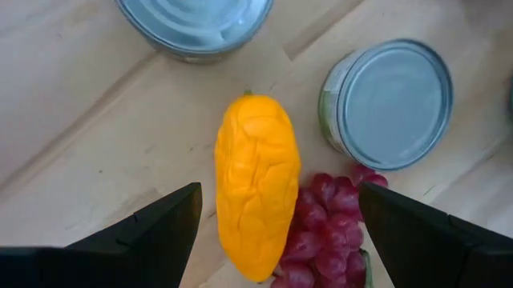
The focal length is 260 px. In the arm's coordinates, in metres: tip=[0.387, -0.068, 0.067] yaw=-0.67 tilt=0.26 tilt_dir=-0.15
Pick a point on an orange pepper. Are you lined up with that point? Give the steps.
Orange pepper: at (256, 192)
Spot straight below the gripper: (264, 169)
Error right in the picture: about -0.004 m
Error up in the picture: about -0.012 m
Picture right, in the arm's axes = (cos(yaw), sin(yaw)) = (cos(-0.67), sin(-0.67)) = (0.784, -0.621)
Picture up, in the arm's axes = (-sin(yaw), cos(yaw)) = (0.621, 0.784)
Move = error right * picture right + error up * picture up = -0.004 * (0.784, -0.621) + (-0.012) * (0.621, 0.784) = (-0.011, -0.007) m
Target = tip + move = (0.387, -0.068) + (-0.011, -0.007) = (0.376, -0.075) m
Length of the move = sqrt((-0.011)^2 + (-0.007)^2) = 0.013 m
Lined up (within 0.02 m)? 0.013 < 0.02, so yes
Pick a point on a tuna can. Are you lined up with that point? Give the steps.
Tuna can: at (389, 104)
Spot straight below the gripper: (264, 169)
Error right in the picture: about 0.089 m
Error up in the picture: about 0.033 m
Picture right, in the arm's axes = (cos(yaw), sin(yaw)) = (cos(-0.67), sin(-0.67)) = (0.784, -0.621)
Picture up, in the arm's axes = (-sin(yaw), cos(yaw)) = (0.621, 0.784)
Move = error right * picture right + error up * picture up = 0.089 * (0.784, -0.621) + 0.033 * (0.621, 0.784) = (0.090, -0.029) m
Target = tip + move = (0.387, -0.068) + (0.090, -0.029) = (0.477, -0.097) m
Length of the move = sqrt(0.090^2 + (-0.029)^2) = 0.095 m
Lined up (within 0.02 m)? 0.095 >= 0.02, so no
